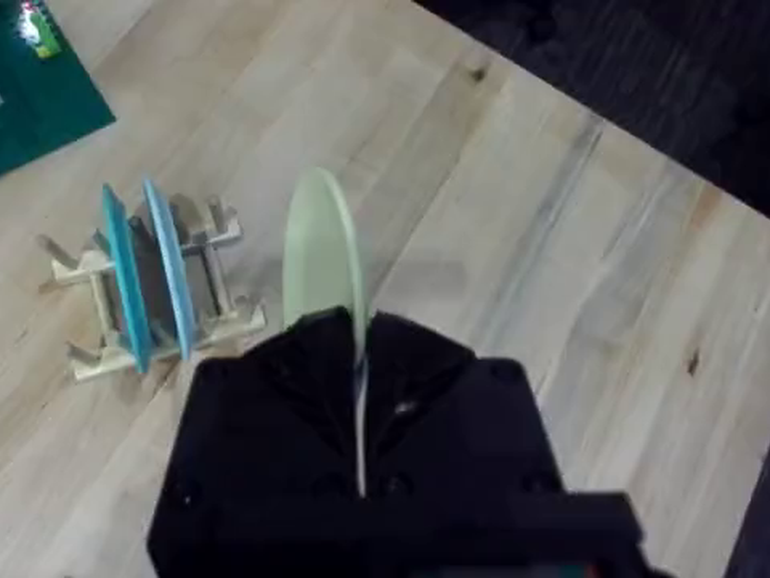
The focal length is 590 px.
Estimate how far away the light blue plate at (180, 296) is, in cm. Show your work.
Real size: about 8.8 cm
Edge pixels: (156, 191), (192, 349)
Size in pixels = sqrt((192 - 156)^2 + (349 - 191)^2) = 162 px
Depth = focal length * real size / size in pixels = 590 * 8.8 / 162 = 32.0 cm
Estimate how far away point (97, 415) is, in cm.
38.8
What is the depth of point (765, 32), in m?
1.73
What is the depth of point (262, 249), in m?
0.43
